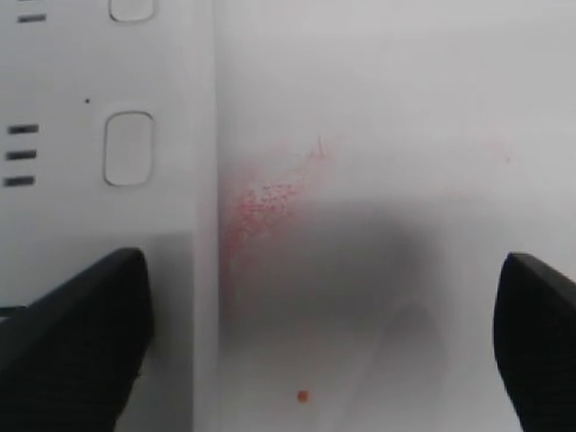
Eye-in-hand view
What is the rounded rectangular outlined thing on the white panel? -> Button
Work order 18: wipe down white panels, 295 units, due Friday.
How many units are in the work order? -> 295 units
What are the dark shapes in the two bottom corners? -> gripper fingers
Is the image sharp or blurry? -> Blurry
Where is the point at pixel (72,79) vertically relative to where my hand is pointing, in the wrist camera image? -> Offset is 4.3 centimetres up.
